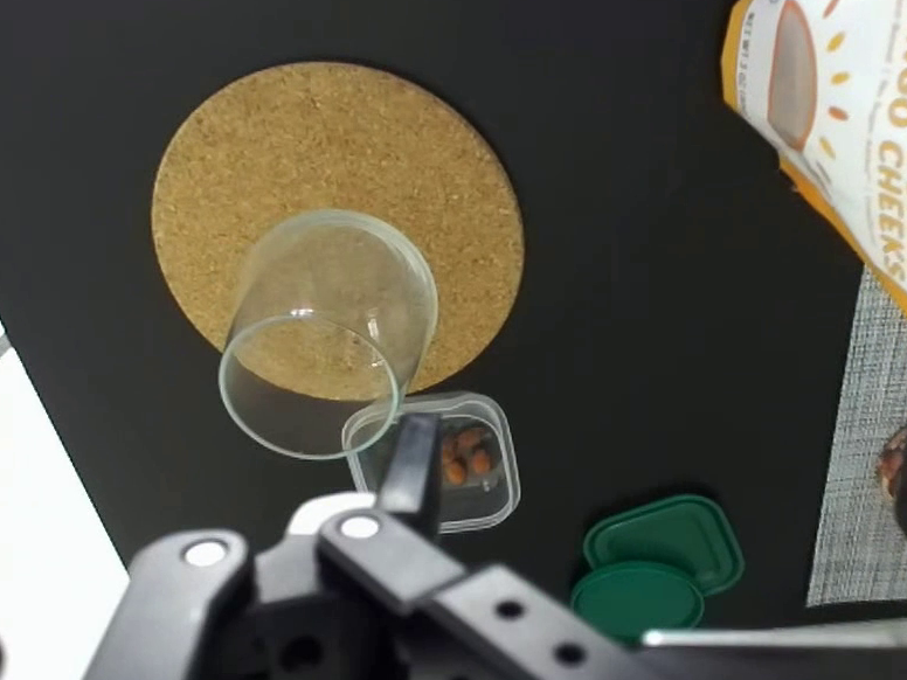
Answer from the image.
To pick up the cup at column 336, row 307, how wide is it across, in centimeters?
around 8.3 centimeters

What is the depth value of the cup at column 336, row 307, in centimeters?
around 34.2 centimeters

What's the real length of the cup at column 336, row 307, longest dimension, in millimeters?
around 124 millimeters

